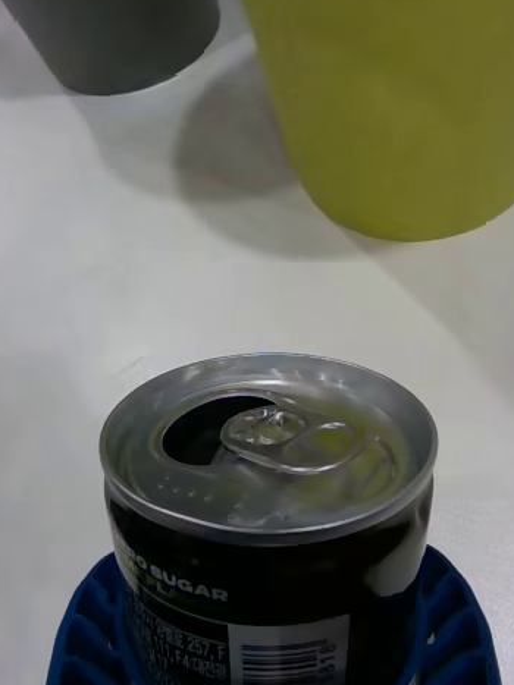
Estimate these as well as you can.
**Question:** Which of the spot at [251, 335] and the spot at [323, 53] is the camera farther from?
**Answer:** the spot at [251, 335]

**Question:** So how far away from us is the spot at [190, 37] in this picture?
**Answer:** around 45.6 cm

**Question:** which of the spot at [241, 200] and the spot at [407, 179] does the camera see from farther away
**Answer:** the spot at [241, 200]

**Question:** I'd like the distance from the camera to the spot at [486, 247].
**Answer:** around 33.0 cm

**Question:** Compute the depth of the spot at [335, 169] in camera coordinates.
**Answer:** around 31.4 cm

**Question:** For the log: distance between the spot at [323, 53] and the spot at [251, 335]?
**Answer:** around 15.0 cm

